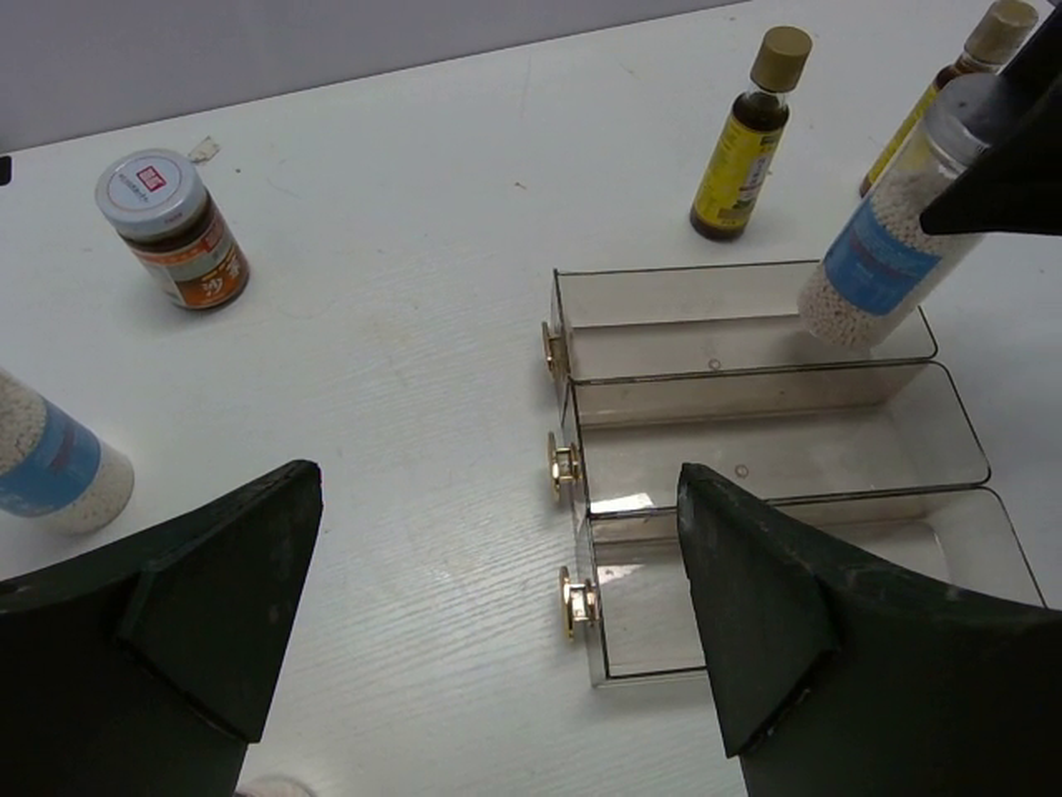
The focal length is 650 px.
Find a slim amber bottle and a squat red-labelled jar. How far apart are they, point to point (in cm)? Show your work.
Slim amber bottle: at (735, 173), depth ≈ 44.5 cm
Squat red-labelled jar: at (153, 198), depth ≈ 39.4 cm
Difference in the image plane ≈ 37.4 cm
Depth difference = 44.5 − 39.4 = 5.1 cm
Total distance = √(difference in the image plane² + depth difference²) = √(37.4² + 5.1²) = 37.7 cm
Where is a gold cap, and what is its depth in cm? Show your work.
Location: (787, 45)
Edges: (760, 50), (801, 67)
Size in pixels = √((801 − 760)² + (67 − 50)²) = 44 px
Actual size ≈ 2.6 cm
Depth = focal length × actual size / size in pixels = 650 × 2.6 / 44 = 38.4 cm
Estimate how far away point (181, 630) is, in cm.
9.0
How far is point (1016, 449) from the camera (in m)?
0.424
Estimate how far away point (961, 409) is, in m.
0.376
